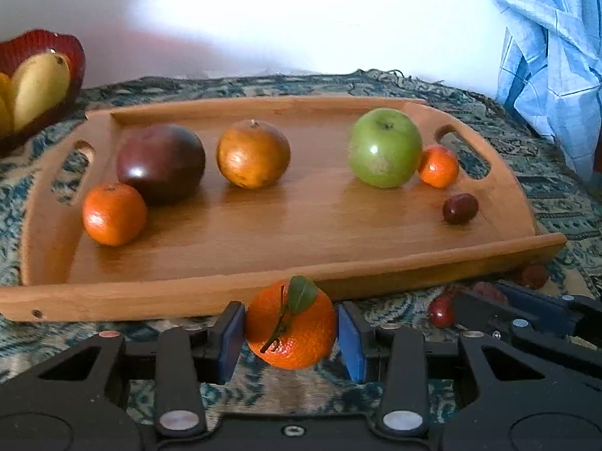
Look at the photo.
The wooden tray seen at (x=211, y=249) stays put while the blue cloth seen at (x=594, y=38) is moved to it. Is that move closer to the camera or farther from the camera?
[A] farther [B] closer
-> [B] closer
With the gripper camera view in mind, would the green apple be narrower than 7 cm?
[A] Yes [B] No
-> [A] Yes
To reach the blue cloth seen at (x=594, y=38) in this image, which way should the wooden tray seen at (x=211, y=249) go vertically?
[A] up [B] down
-> [A] up
Does sliding the blue cloth seen at (x=594, y=38) across to the green apple bring it closer to the camera or take it farther from the camera?
[A] farther [B] closer
-> [B] closer
